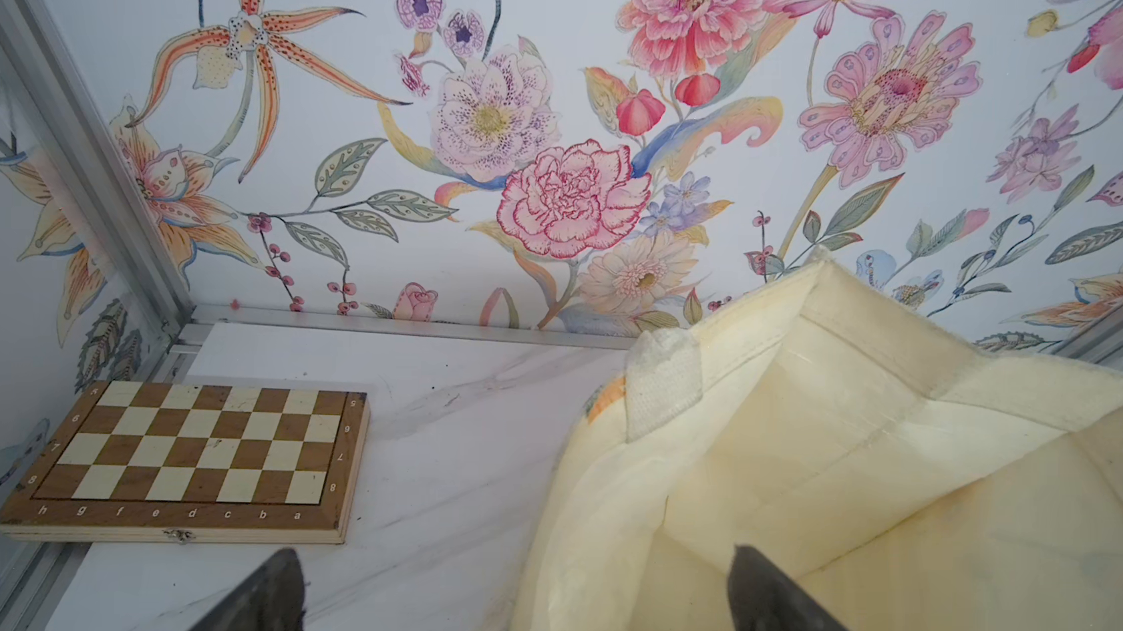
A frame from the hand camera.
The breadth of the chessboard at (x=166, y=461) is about 12.9 centimetres.
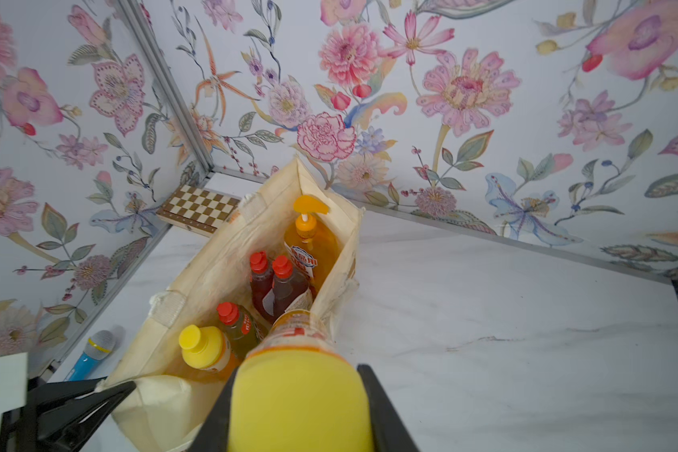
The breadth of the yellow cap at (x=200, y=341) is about 5.6 centimetres.
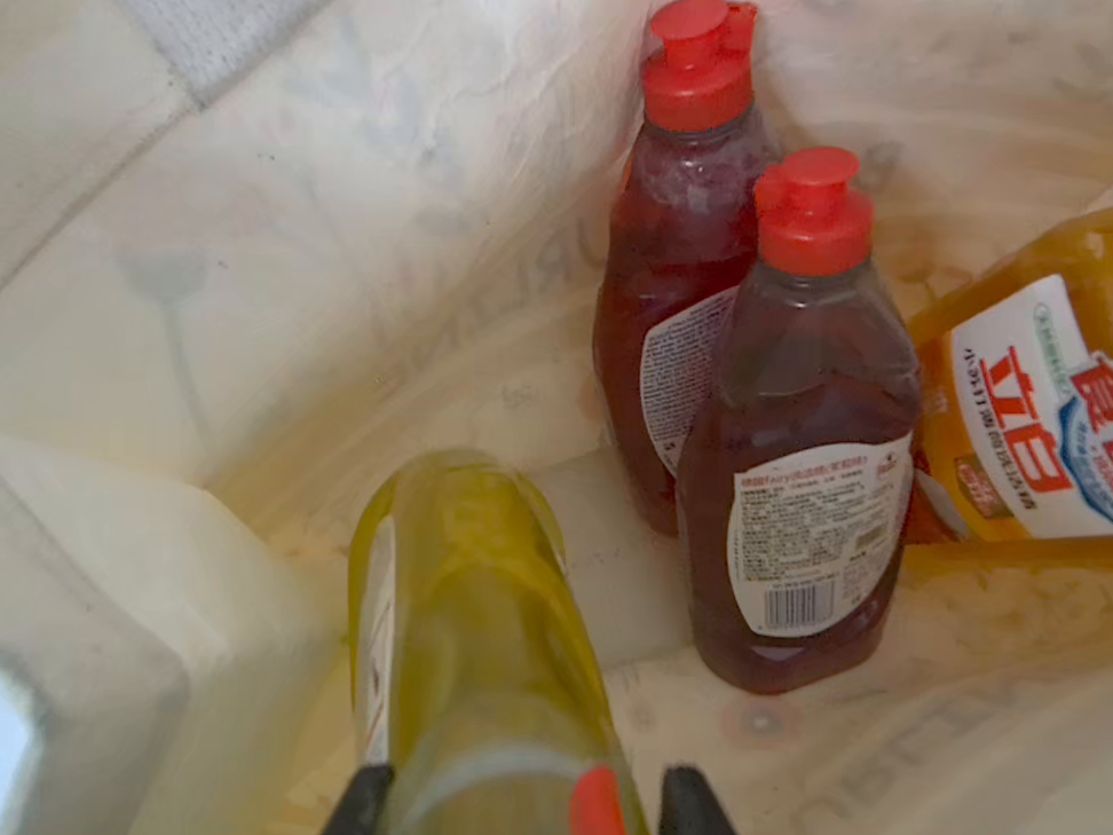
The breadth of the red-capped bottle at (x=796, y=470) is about 6.4 centimetres.
